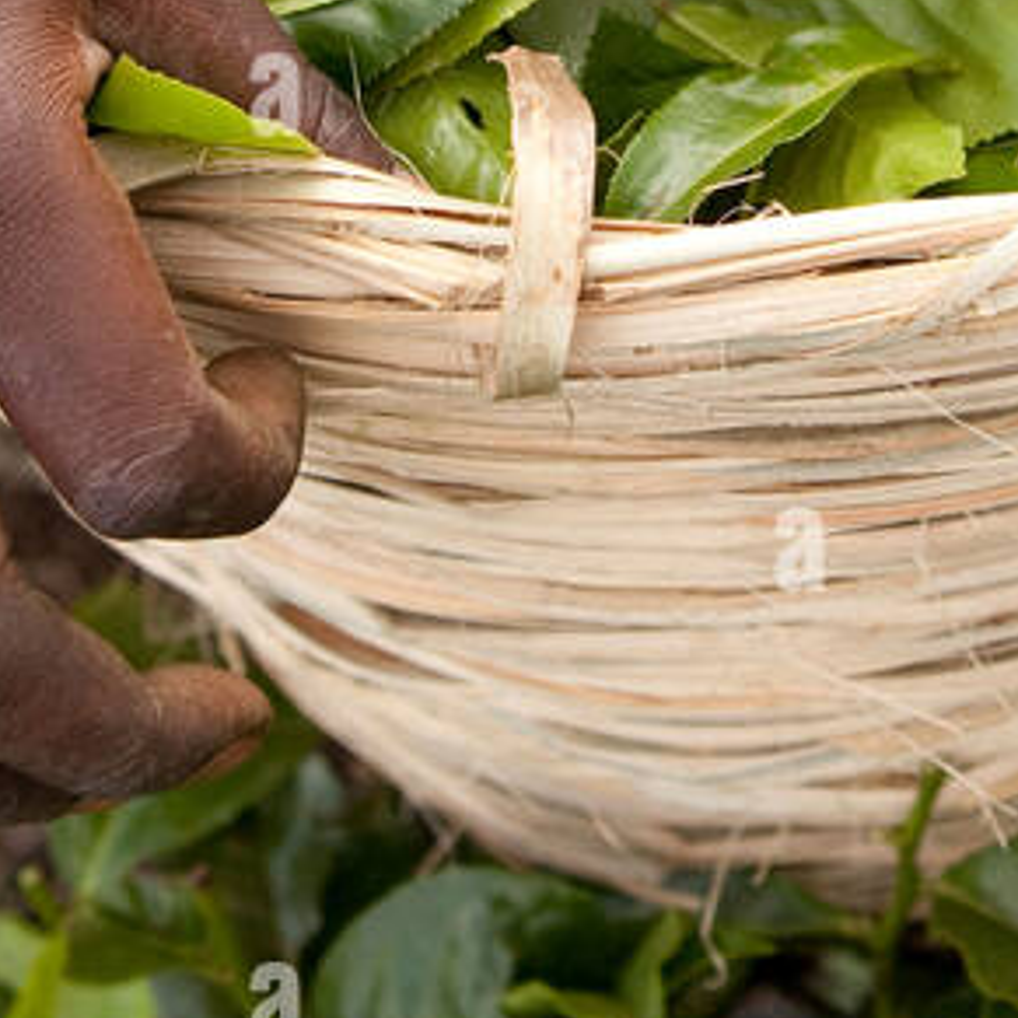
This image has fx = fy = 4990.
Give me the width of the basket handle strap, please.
I'd say 0.010 m.

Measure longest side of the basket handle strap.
Looks like 0.043 m.

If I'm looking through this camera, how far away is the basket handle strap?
It's roughly 0.630 m from the lens.

